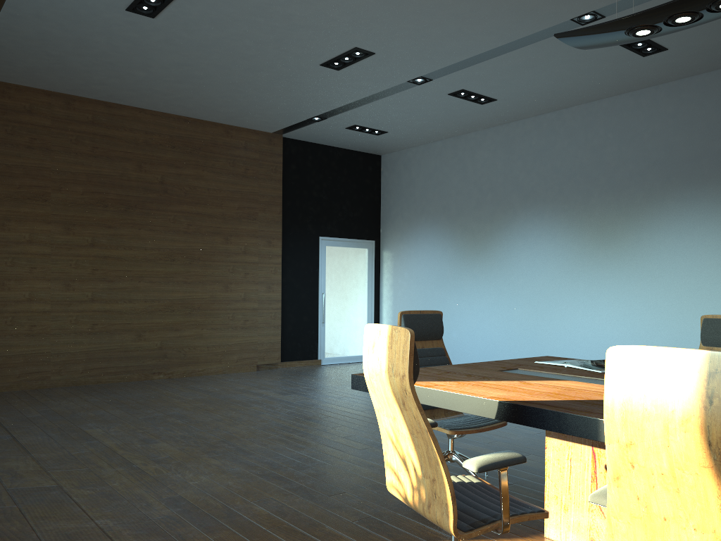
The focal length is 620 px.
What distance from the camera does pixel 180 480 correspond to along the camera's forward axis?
4.07 m

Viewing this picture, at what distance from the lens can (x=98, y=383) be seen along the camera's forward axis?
817 cm

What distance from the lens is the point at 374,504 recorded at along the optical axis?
3654 millimetres

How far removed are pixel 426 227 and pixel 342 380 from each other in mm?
3164

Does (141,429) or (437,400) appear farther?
(141,429)

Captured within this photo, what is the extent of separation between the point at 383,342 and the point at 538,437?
11.6ft

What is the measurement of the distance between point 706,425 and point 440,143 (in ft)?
30.1

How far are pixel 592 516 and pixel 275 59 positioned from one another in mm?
5523

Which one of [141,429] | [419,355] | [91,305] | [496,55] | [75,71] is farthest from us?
[91,305]

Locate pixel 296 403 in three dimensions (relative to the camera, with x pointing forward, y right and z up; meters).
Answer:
(6.89, -0.70, -1.16)

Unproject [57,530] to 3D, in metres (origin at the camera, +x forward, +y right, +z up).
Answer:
(3.21, -1.56, -1.19)

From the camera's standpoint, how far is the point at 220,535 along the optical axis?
317 cm

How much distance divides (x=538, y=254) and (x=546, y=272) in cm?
29

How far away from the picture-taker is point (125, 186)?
8376 millimetres

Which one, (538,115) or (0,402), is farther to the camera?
(538,115)

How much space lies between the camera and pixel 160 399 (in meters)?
7.07

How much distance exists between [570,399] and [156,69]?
20.2 feet

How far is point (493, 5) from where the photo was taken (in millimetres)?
5349

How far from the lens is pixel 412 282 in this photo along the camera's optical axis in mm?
10623

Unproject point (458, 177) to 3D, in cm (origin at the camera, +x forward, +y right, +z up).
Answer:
(981, 154, 191)

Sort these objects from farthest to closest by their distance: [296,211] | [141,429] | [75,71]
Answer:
[296,211]
[75,71]
[141,429]

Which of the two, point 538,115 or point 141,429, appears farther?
point 538,115

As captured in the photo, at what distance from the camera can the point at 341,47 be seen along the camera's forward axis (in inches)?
248
